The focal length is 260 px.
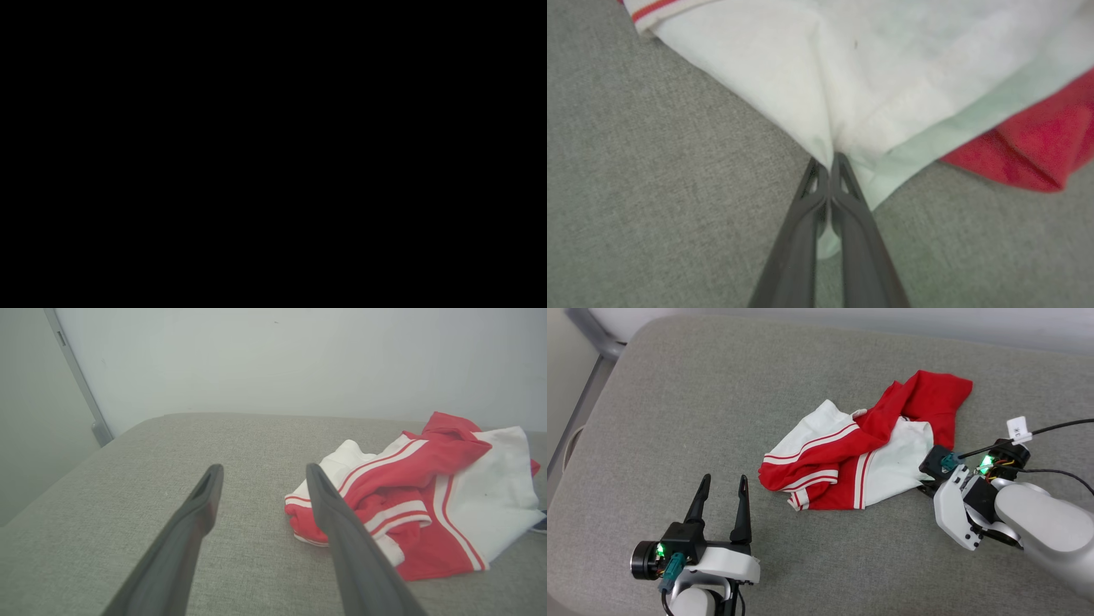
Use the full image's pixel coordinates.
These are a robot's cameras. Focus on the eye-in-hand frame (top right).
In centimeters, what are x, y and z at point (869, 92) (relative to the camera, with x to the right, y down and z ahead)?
(1.9, -2.4, 9.7)

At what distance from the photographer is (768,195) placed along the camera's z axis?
10.1cm

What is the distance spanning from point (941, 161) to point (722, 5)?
4.38 inches

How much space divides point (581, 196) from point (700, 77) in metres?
0.07

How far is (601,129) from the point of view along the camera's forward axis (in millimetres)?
101

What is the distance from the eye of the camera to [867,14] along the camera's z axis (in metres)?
0.10

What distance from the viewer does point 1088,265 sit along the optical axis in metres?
0.11

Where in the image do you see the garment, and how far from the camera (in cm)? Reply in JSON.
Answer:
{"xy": [859, 63], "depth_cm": 9.9}

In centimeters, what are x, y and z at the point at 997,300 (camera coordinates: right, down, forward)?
(7.6, 6.2, 10.6)

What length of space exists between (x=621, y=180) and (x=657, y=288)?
45 millimetres

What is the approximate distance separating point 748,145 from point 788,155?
16 mm

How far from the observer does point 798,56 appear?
0.323ft

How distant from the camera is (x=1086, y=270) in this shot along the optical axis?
11.1 centimetres

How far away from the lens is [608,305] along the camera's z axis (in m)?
0.10

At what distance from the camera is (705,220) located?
0.330 ft
